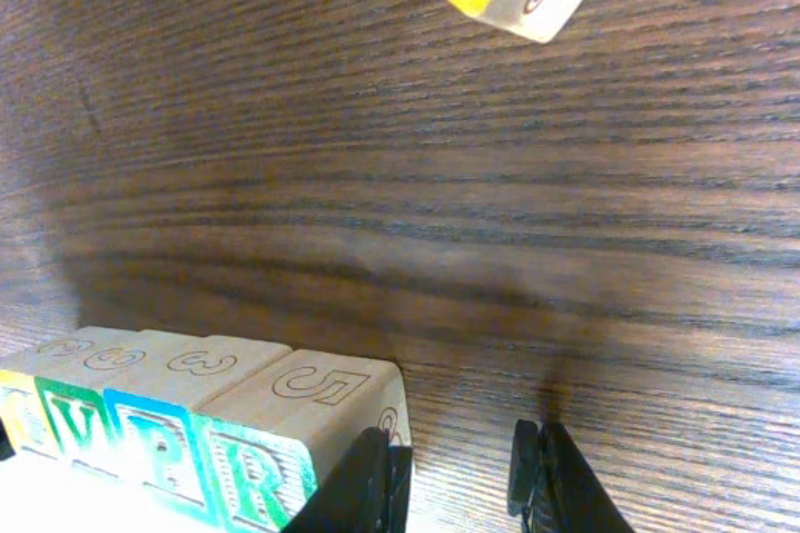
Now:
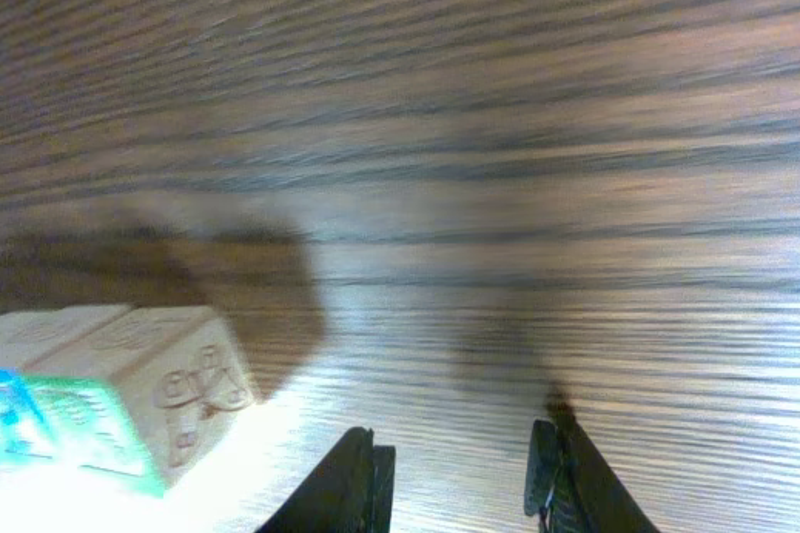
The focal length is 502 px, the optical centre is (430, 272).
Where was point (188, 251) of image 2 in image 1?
[360, 294]
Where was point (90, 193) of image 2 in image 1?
[264, 221]
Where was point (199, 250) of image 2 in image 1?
[373, 294]
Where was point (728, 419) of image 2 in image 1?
out of view
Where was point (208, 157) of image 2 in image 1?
[412, 203]
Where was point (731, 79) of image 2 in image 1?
out of view
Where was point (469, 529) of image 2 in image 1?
out of view
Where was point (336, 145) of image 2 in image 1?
[572, 209]
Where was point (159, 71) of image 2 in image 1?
[380, 111]
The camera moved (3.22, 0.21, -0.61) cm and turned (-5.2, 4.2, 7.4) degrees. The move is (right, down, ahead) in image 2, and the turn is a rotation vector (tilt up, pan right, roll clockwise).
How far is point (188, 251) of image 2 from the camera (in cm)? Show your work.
Same point in image 1: (360, 294)
Lens distortion: small
Without the rotation = (360, 294) rotated by (5.2, -4.2, -7.4) degrees = (323, 260)
Disparity in x = 323 - 188 = 135 px
Pixels from centre = 323 - 430 = -107 px
Depth = (focal length × move right - pixels from centre × move ahead) / disparity = (502 × 3.22 - (-107) × (-0.61)) / 135 = (1616.44 - 65.27) / 135 = 1551.17 / 135 = 11.5 cm
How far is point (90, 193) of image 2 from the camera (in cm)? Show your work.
Same point in image 1: (264, 221)
Lens distortion: small
Without the rotation = (264, 221) rotated by (5.2, -4.2, -7.4) degrees = (211, 198)
Disparity in x = 211 - 90 = 121 px
Pixels from centre = 211 - 430 = -219 px
Depth = (focal length × move right - pixels from centre × move ahead) / disparity = (502 × 3.22 - (-219) × (-0.61)) / 121 = (1616.44 - 133.59) / 121 = 1482.85 / 121 = 12.3 cm
